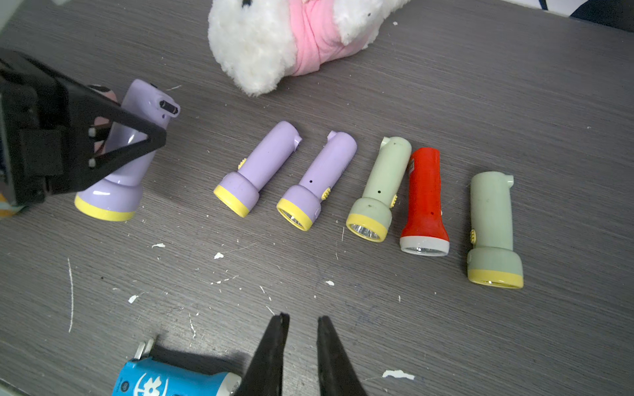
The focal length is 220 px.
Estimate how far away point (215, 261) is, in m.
0.266
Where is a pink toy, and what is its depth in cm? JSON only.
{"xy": [271, 39], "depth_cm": 23.8}
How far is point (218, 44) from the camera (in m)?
0.255
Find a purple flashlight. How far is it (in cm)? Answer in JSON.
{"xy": [238, 188], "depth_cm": 24.3}
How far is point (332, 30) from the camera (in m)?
0.237
